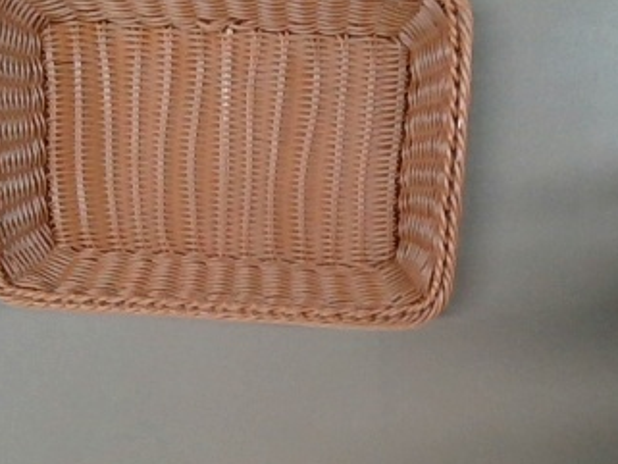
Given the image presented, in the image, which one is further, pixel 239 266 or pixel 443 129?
pixel 239 266

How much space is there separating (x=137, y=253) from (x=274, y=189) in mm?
119

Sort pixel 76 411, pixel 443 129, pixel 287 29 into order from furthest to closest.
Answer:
pixel 76 411 > pixel 287 29 > pixel 443 129

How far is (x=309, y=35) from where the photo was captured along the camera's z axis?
57.3cm

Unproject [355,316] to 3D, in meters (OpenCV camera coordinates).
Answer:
(0.034, 0.062, 0.538)

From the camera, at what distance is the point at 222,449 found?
0.615 m

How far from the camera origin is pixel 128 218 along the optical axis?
1.944ft

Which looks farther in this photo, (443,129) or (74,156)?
(74,156)

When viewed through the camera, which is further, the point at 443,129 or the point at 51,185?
the point at 51,185

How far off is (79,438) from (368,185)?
0.318 m

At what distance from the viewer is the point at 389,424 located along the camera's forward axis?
2.000 ft

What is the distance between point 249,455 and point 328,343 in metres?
0.118

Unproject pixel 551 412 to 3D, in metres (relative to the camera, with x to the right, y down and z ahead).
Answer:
(0.202, 0.151, 0.606)

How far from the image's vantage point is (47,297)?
541 mm

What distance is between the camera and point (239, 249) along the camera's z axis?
593mm

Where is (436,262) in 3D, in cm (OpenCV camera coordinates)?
(9.1, 2.3, 53.3)

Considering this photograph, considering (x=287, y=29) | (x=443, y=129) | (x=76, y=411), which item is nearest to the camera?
(x=443, y=129)

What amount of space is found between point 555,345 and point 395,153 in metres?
0.204

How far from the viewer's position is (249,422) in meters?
0.612

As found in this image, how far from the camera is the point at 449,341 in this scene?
0.600 m

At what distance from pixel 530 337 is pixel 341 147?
0.711ft

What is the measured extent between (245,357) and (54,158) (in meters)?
0.215

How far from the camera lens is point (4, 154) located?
555mm
